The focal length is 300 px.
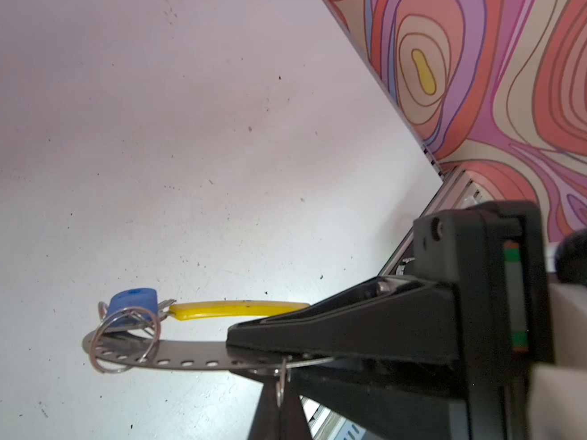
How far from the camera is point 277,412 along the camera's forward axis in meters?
0.077

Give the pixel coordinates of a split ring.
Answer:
[124,340]

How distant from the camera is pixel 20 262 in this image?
0.315 metres

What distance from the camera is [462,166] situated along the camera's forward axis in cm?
71.8

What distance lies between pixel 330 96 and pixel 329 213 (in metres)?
0.217

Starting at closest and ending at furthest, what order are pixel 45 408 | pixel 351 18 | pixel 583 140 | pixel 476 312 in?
1. pixel 476 312
2. pixel 45 408
3. pixel 583 140
4. pixel 351 18

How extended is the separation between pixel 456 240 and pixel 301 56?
55.8 centimetres

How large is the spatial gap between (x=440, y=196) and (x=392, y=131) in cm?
16.7

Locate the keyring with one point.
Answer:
(190,362)

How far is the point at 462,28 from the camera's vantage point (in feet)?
1.873

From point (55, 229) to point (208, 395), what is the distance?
0.266 metres

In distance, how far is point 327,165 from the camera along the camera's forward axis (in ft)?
1.785

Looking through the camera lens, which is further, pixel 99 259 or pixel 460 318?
pixel 99 259

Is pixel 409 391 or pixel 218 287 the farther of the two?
pixel 218 287

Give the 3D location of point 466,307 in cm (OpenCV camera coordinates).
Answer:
(5.0, 2.4, 9.0)

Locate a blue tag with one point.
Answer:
(130, 299)

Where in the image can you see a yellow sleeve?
(235, 308)

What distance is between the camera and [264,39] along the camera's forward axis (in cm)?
53.8

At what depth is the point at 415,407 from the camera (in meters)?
0.089

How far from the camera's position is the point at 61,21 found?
39.0 cm

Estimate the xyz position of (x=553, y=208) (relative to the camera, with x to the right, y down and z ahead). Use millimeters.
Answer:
(529, -20, 645)
